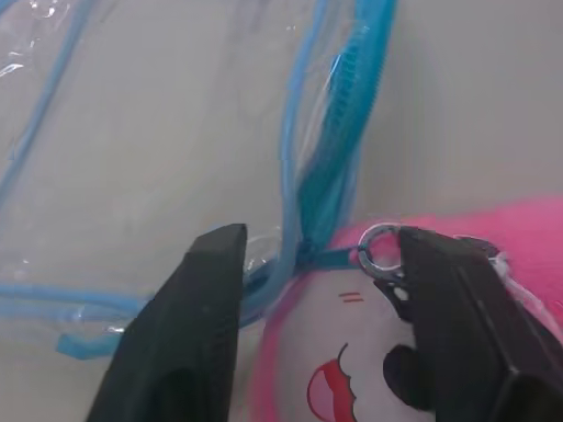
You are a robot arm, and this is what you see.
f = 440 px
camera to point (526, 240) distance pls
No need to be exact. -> The estimated depth of point (526, 240) from the camera is 11 cm.
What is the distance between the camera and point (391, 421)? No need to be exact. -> In this image, the depth of point (391, 421) is roughly 8 cm.
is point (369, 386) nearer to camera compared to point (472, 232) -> Yes.
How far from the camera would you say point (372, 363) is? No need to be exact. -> In this image, the depth of point (372, 363) is roughly 9 cm.
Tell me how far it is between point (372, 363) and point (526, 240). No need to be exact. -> Going straight from point (372, 363) to point (526, 240) covers 5 cm.
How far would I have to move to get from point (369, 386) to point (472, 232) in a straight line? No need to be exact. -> The actual distance between point (369, 386) and point (472, 232) is close to 5 cm.
